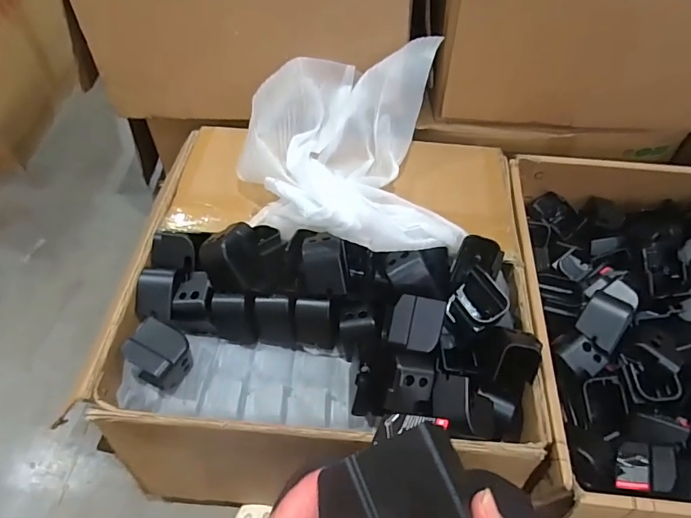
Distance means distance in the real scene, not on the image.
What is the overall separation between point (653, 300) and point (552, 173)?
287mm

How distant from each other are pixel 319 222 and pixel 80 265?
730mm

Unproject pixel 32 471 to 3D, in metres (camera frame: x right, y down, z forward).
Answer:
(-0.519, 0.352, 0.761)

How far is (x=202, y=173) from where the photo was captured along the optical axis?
81.9 cm

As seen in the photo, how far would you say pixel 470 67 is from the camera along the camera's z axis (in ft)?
2.570

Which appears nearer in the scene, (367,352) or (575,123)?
(367,352)

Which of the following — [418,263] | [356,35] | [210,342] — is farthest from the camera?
[356,35]

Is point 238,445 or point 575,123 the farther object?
point 575,123

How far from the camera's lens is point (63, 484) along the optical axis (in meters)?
0.769

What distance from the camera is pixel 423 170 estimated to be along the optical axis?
0.804 m

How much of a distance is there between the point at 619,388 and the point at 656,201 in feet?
1.473

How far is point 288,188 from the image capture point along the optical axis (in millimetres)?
603

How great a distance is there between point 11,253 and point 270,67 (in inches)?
29.36

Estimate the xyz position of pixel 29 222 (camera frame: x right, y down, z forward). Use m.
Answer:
(-0.749, -0.087, 1.090)

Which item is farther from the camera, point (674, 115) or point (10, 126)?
point (10, 126)

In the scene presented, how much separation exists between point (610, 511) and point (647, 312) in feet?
1.216

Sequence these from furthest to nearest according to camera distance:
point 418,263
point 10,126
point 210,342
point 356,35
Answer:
point 10,126 > point 356,35 > point 210,342 > point 418,263

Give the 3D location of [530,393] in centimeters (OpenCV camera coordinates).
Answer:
(23.9, 17.4, 59.3)

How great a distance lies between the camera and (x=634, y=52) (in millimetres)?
764

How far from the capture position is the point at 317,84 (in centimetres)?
80.1

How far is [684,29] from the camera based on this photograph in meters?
0.731

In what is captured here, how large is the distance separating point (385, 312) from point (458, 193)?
10.55 inches

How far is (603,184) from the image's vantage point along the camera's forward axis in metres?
0.915
